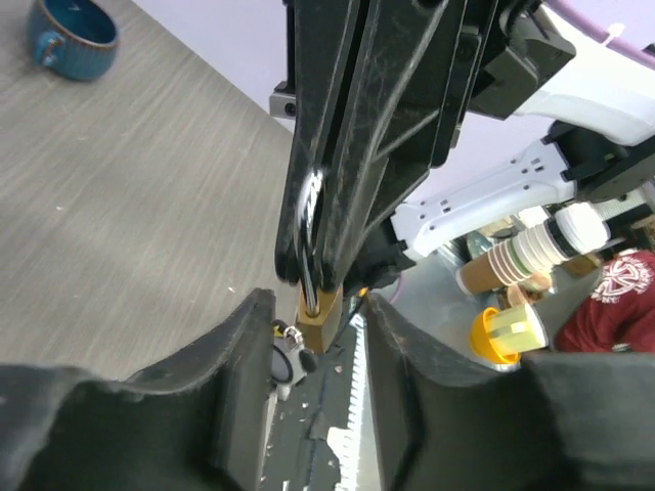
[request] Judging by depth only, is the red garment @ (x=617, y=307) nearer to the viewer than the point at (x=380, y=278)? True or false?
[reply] False
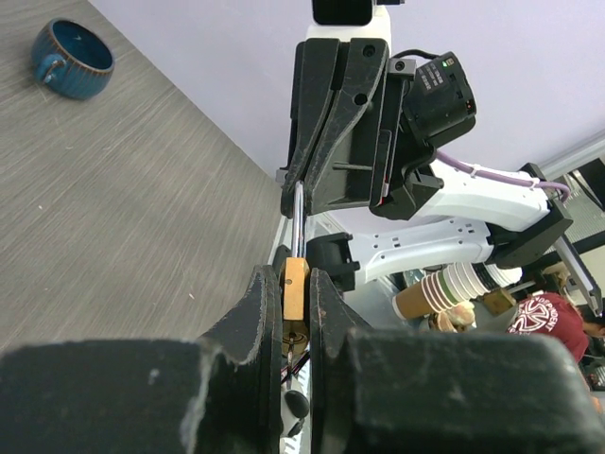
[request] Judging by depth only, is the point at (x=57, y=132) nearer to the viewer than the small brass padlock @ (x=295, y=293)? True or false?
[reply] False
